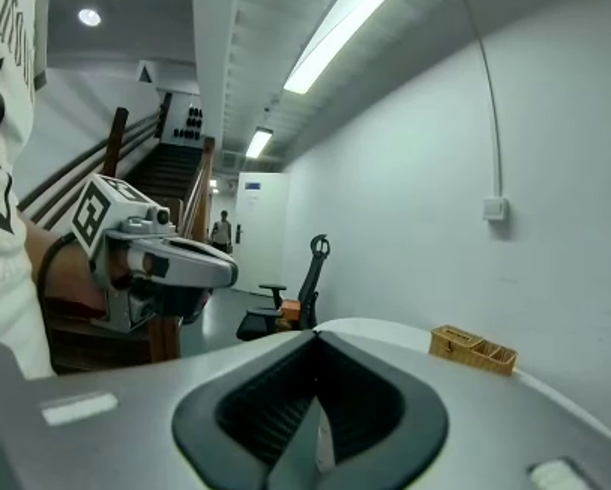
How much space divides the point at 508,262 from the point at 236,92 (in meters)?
2.86

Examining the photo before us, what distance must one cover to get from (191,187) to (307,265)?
1.53m

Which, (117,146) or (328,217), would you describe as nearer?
(328,217)

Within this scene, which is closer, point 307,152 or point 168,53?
point 307,152

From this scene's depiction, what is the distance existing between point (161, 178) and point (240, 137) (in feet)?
5.26

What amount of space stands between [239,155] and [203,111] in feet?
5.60

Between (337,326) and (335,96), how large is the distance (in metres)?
2.26

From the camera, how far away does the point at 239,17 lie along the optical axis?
1136mm

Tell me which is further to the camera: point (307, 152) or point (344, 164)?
point (307, 152)

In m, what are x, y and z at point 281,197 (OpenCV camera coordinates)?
(-0.402, -0.779, 3.685)

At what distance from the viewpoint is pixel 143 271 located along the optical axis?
21.3cm

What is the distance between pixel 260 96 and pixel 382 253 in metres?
2.24

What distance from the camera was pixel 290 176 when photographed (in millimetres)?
3547

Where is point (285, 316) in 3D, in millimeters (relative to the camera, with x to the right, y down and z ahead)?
(-147, 535, 1676)

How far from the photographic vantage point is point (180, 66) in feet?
14.99

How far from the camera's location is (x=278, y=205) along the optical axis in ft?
12.12

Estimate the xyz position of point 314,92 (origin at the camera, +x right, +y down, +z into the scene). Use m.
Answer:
(0.083, -1.637, 2.127)

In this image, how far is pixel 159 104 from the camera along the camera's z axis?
4.32 m

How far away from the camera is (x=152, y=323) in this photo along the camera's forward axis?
1.18 metres

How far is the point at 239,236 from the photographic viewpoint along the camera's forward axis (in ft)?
12.77

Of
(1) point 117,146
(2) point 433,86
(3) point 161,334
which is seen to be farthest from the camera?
(1) point 117,146

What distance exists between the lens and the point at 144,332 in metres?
1.29

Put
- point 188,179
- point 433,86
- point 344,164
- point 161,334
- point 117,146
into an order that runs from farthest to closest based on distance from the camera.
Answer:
1. point 188,179
2. point 117,146
3. point 344,164
4. point 161,334
5. point 433,86
